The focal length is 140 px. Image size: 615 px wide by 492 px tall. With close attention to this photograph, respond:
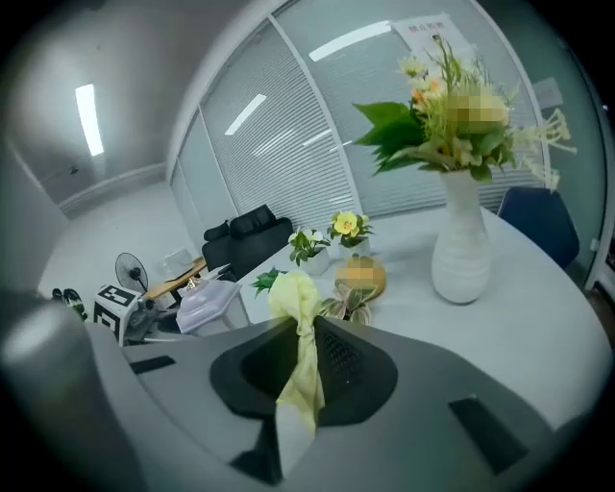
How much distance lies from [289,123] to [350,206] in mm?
632

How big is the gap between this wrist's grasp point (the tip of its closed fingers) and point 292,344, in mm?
24

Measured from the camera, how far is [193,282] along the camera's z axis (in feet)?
0.410

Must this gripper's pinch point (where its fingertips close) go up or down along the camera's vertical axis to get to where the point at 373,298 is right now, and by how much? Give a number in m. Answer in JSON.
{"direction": "down", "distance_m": 0.059}

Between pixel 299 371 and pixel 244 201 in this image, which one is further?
pixel 244 201

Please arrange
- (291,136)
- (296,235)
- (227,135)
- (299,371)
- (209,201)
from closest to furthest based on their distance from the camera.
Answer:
(299,371), (296,235), (291,136), (227,135), (209,201)

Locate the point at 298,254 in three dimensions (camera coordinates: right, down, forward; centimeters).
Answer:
(-1.9, 2.6, 39.7)

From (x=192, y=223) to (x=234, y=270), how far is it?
213.5 centimetres

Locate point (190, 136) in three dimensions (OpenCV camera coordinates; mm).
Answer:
(-1470, -1386, 1311)

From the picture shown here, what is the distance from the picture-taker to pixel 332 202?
834 millimetres

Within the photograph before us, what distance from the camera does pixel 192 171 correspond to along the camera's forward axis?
1.573m

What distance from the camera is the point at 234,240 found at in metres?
1.031

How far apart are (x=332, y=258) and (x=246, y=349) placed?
0.460 meters

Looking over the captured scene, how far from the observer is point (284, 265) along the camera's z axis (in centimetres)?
59.3

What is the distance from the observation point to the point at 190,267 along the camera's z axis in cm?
138.2

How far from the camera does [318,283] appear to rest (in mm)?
391

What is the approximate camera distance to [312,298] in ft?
0.340

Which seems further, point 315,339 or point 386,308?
point 386,308

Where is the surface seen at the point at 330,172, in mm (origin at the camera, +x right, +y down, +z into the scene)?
(141, -408, 764)

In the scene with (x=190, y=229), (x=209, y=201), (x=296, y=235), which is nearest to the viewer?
(x=296, y=235)

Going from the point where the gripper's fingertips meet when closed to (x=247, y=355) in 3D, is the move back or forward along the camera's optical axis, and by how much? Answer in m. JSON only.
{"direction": "back", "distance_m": 0.054}

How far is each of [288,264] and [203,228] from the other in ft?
7.182

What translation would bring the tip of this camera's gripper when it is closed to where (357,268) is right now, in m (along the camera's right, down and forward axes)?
(0.110, -0.006, 0.166)

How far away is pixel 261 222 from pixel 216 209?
3.219 feet

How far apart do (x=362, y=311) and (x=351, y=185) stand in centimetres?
70.2

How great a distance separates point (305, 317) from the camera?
99 millimetres
